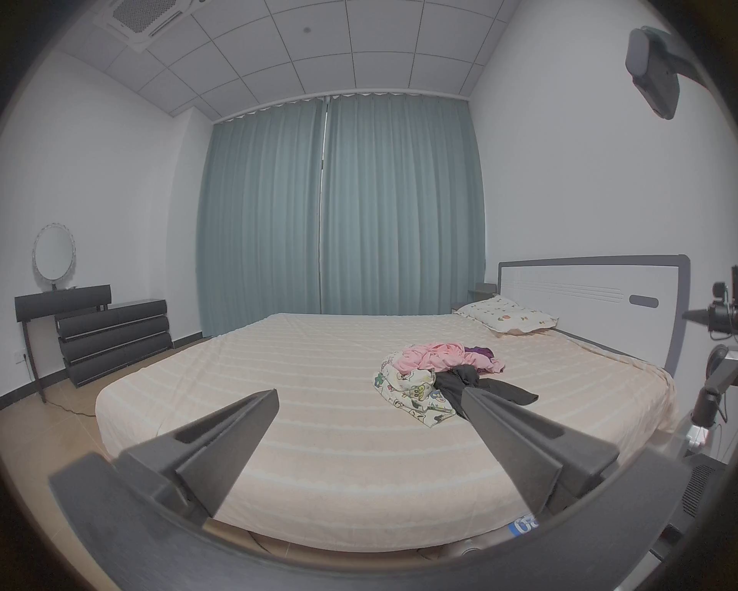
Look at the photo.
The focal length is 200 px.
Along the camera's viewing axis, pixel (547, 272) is 101cm out.
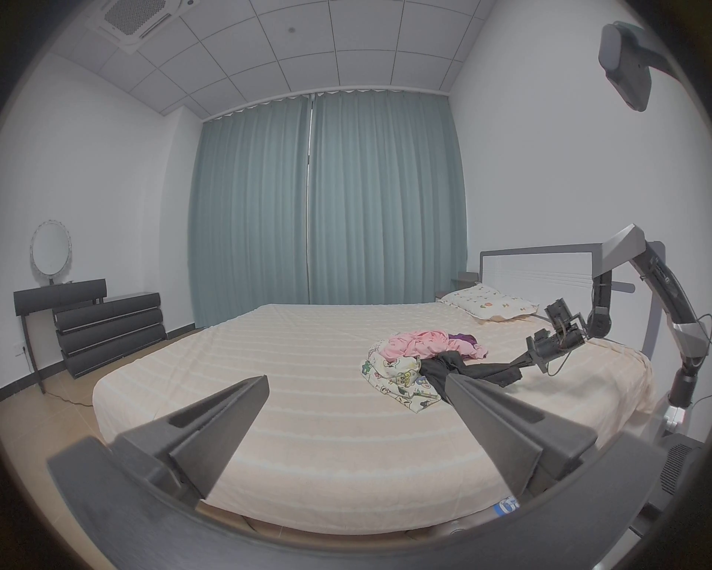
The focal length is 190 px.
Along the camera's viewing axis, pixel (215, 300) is 205cm out.
